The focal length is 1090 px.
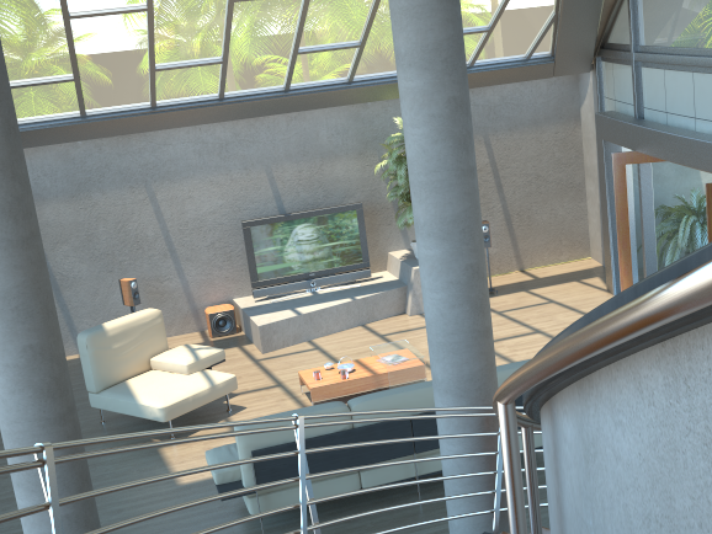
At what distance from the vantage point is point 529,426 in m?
3.39

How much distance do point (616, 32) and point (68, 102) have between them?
6.39 metres

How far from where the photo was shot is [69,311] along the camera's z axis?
13986mm

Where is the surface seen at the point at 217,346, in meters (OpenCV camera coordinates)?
(-1.70, 0.99, 13.66)

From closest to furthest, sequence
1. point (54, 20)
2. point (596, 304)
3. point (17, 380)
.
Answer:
point (17, 380) → point (54, 20) → point (596, 304)

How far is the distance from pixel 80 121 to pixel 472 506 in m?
7.73

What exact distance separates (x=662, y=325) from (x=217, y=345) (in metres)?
12.7

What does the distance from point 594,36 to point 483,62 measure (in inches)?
54.3

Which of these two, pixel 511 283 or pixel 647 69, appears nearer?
pixel 647 69

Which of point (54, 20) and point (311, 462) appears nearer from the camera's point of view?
point (311, 462)

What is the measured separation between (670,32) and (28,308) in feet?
26.1

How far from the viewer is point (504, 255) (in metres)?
15.3

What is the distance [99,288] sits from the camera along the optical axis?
1403 centimetres

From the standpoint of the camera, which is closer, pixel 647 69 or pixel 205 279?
pixel 647 69

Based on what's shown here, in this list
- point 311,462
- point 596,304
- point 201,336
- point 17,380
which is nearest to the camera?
point 17,380

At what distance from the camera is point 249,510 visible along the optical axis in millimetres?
8315

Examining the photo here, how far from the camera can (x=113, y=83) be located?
11.9 meters

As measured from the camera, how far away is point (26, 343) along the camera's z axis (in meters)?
5.51

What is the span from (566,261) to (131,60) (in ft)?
23.0

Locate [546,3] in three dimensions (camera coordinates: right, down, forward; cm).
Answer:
(214, -297, 1224)

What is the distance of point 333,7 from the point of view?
11.3 m

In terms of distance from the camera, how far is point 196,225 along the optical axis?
14175 mm

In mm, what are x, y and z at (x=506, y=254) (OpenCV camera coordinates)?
(2132, -183, 15328)
